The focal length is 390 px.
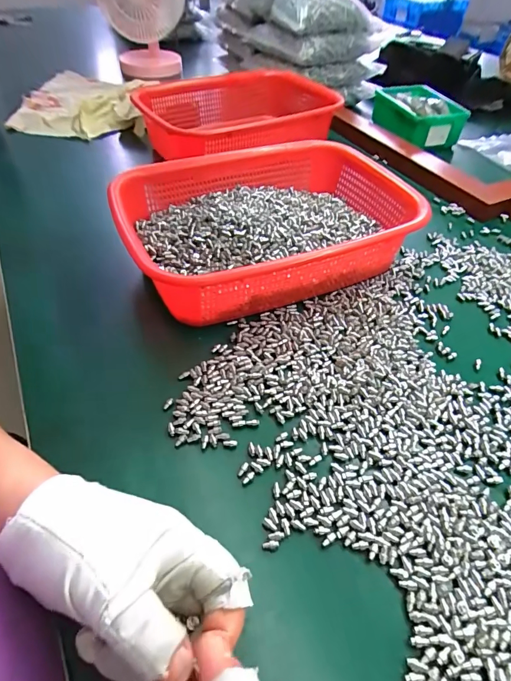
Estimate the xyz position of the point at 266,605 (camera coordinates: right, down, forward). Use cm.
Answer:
(0.6, 15.0, 22.2)

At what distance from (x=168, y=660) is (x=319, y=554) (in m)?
0.112

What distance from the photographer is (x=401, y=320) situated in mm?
371

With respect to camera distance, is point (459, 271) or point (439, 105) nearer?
point (459, 271)

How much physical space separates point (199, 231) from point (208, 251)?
0.100ft

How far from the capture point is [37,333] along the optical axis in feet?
1.151

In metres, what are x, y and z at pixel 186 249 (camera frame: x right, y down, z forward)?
(-0.067, -0.088, 0.378)

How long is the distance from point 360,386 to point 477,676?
17.7 cm

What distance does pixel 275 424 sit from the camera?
296mm

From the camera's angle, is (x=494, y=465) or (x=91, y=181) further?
(x=91, y=181)

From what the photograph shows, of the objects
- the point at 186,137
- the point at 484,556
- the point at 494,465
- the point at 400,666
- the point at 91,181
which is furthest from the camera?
the point at 91,181

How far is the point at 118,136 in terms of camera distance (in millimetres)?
652

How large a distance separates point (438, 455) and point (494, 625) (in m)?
0.099

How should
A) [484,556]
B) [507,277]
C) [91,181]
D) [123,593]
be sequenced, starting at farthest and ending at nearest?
[91,181] > [507,277] > [484,556] > [123,593]

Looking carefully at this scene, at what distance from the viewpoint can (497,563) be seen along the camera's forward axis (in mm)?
232

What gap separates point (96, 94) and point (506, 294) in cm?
74.8

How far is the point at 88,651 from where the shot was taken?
170 millimetres

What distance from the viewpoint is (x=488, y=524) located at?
248mm

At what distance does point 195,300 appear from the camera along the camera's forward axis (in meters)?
0.310

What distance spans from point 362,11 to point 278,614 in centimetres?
88.2

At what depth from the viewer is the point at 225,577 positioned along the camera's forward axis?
0.180 m

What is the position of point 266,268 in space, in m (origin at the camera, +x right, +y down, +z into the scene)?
(0.008, -0.056, 0.305)

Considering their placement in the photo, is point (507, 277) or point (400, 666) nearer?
point (400, 666)
